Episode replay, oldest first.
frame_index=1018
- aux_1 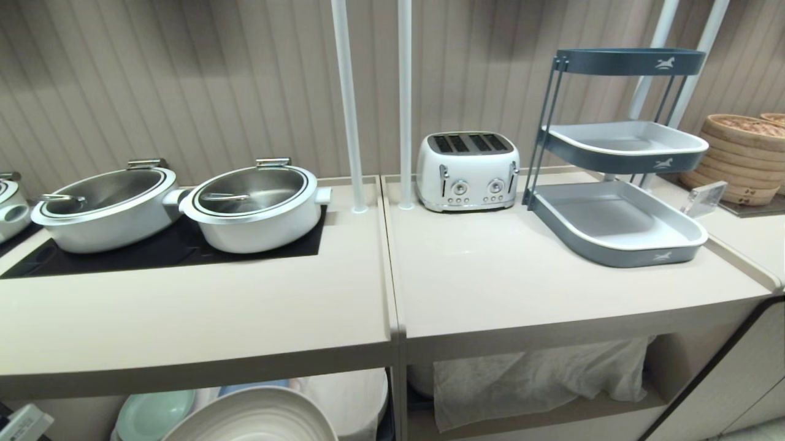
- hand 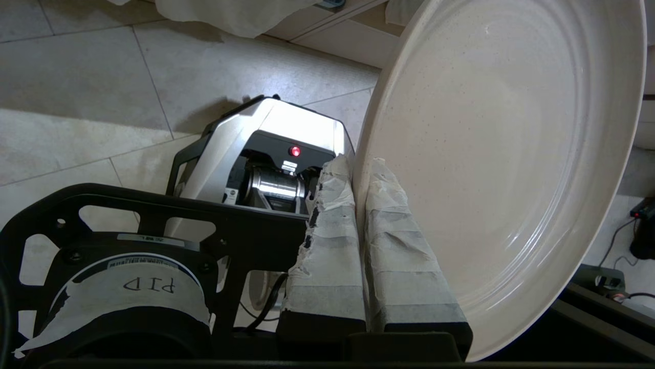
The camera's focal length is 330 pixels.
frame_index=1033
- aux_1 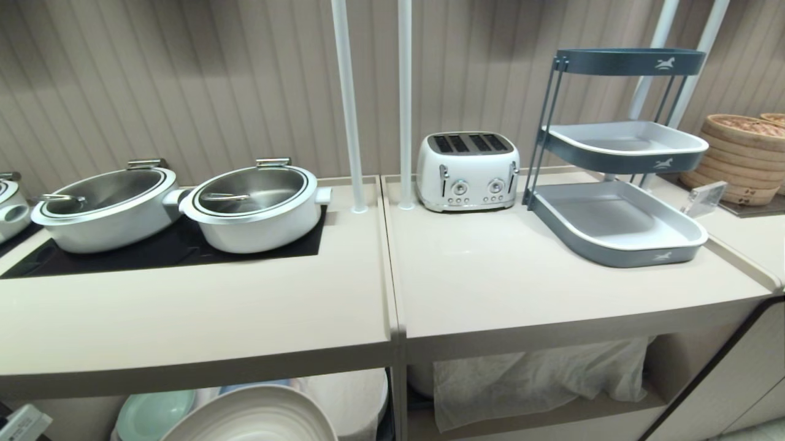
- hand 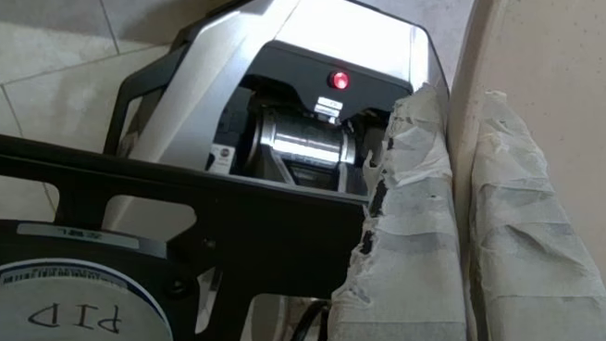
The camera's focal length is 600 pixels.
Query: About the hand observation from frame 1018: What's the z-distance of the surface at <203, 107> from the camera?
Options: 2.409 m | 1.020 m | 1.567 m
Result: 1.020 m
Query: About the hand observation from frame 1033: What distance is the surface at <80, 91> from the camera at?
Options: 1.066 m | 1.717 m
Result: 1.066 m
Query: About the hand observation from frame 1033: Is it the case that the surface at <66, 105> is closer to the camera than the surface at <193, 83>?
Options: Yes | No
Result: No
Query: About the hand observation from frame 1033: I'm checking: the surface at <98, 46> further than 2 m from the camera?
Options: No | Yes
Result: No
